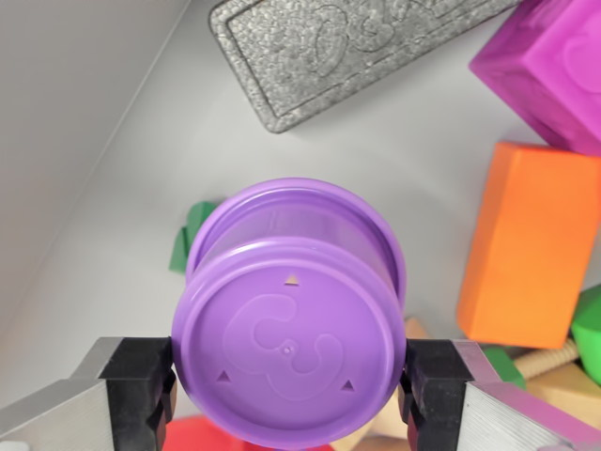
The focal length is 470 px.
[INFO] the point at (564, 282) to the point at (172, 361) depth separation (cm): 10.6
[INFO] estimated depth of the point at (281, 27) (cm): 17.6
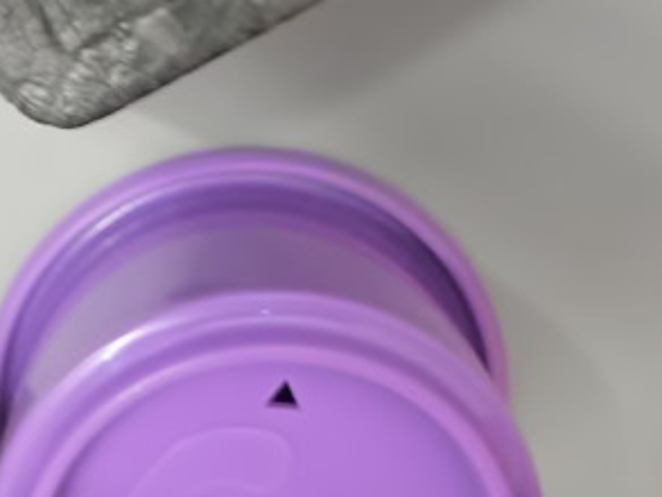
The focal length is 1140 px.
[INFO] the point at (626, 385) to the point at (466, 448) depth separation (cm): 4.3
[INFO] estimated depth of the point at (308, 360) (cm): 9.0
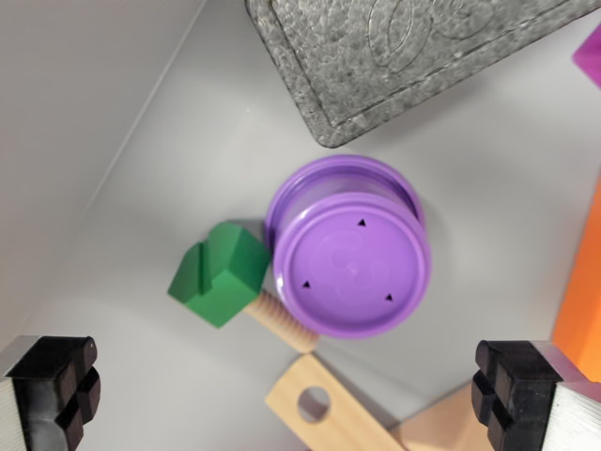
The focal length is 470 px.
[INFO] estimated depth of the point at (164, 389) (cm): 19.6
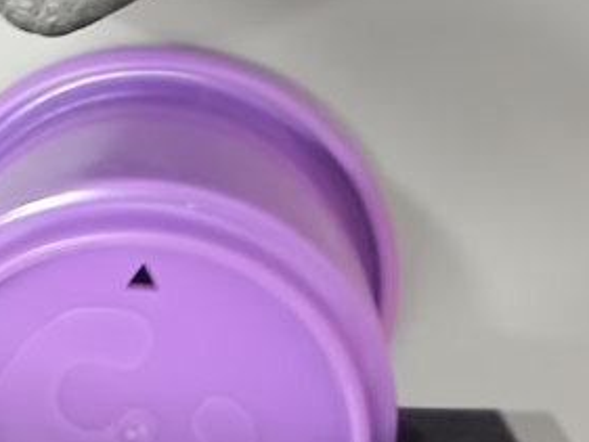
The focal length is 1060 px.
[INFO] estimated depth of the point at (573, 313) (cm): 14.2
